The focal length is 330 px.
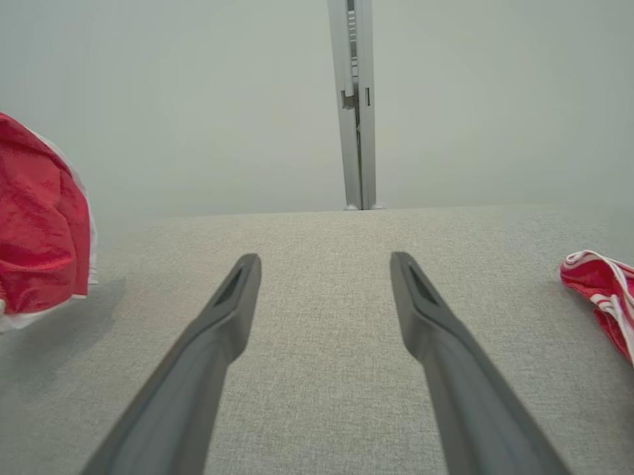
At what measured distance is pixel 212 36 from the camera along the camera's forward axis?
0.661m

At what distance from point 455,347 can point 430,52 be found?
67.8 cm

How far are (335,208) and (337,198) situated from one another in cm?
2.6

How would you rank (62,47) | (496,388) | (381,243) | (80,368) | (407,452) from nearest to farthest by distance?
(496,388) < (407,452) < (80,368) < (381,243) < (62,47)

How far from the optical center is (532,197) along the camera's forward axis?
0.713 meters

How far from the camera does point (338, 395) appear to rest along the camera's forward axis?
9.19 inches

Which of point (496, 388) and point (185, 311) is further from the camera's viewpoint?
point (185, 311)

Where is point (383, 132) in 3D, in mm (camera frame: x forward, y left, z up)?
(701, -143, 225)

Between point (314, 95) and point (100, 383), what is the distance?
0.624 m

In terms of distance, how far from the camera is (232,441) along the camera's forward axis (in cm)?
21.6

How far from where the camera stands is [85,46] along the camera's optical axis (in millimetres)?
710

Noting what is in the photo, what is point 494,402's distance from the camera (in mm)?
63

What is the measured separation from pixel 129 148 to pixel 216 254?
23.62 inches

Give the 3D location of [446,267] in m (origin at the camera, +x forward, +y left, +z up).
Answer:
(0.338, -0.134, -0.031)

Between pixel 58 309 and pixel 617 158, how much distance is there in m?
0.967

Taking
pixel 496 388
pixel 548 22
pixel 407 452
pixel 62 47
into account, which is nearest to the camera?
pixel 496 388

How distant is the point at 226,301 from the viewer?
87mm

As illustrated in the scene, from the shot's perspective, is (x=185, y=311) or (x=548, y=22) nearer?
(x=185, y=311)

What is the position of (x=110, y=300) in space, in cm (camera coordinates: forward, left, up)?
(35.7, 23.0, -7.0)

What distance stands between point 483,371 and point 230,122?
777 mm

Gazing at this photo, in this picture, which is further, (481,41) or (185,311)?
(481,41)

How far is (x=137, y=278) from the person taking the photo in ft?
1.271

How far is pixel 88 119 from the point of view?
0.801m
